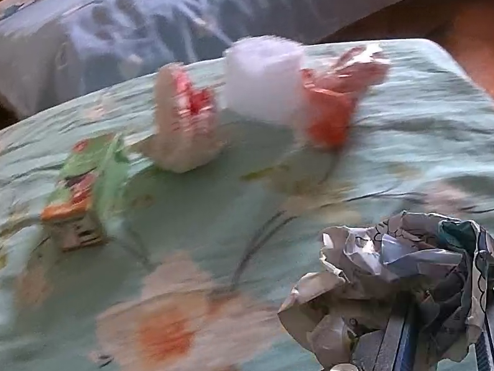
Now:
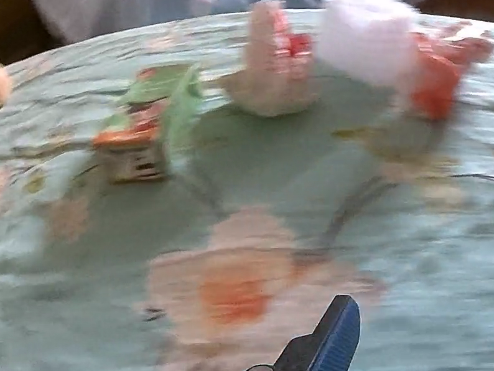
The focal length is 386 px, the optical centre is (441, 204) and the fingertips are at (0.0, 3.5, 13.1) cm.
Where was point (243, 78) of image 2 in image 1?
[155, 141]
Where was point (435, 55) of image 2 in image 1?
[320, 89]
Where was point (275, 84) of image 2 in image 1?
[182, 142]
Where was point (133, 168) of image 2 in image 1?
[76, 236]
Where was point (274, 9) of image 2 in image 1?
[176, 70]
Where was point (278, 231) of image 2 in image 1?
[196, 275]
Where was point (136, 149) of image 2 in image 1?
[75, 219]
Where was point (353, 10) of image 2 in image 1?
[248, 58]
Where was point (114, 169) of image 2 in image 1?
[60, 239]
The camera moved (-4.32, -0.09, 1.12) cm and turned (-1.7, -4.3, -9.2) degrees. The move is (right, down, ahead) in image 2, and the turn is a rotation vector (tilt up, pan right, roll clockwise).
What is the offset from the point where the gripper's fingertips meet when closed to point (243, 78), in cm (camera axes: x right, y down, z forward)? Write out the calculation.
In image 1: (155, 141)
Lens distortion: too large to triangulate
Estimated depth ≈ 19.2 cm
Right of the camera ≈ -11.4 cm
Down from the camera ≈ -7.2 cm
From the fingertips = (right, down, depth) − fingertips = (-11.4, -7.2, 19.2) − (0.0, 3.5, 13.1) = (-11.4, -10.7, 6.1) cm
Between the fingers? no
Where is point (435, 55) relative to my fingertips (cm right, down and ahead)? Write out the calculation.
In image 1: (320, 89)
Lens distortion: too large to triangulate
Estimated depth ≈ 22.4 cm
Right of the camera ≈ -0.4 cm
Down from the camera ≈ -9.1 cm
From the fingertips = (right, down, depth) − fingertips = (-0.4, -9.1, 22.4) − (0.0, 3.5, 13.1) = (-0.4, -12.6, 9.3) cm
Between the fingers? no
